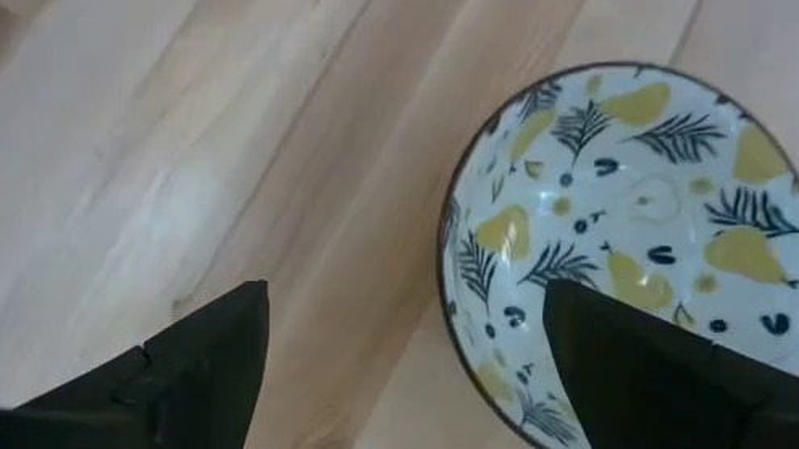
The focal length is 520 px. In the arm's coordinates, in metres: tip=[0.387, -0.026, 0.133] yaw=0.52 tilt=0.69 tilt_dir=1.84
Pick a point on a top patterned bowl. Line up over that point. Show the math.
Top patterned bowl: pixel (625, 193)
Where the gripper would land: (345, 339)
Error right in the picture ≈ 0.099 m
Error up in the picture ≈ 0.052 m
Picture right, in the arm's axes = (cos(yaw), sin(yaw)) = (cos(0.52), sin(0.52)) = (0.868, 0.497)
Picture up, in the arm's axes = (-sin(yaw), cos(yaw)) = (-0.497, 0.868)
Move = error right * picture right + error up * picture up = 0.099 * (0.868, 0.497) + 0.052 * (-0.497, 0.868) = (0.060, 0.094) m
Target = tip + move = (0.387, -0.026) + (0.060, 0.094) = (0.447, 0.068) m
Length of the move = sqrt(0.060^2 + 0.094^2) = 0.112 m
Lined up to begin with (within 0.02 m)? 0.112 >= 0.02, so no
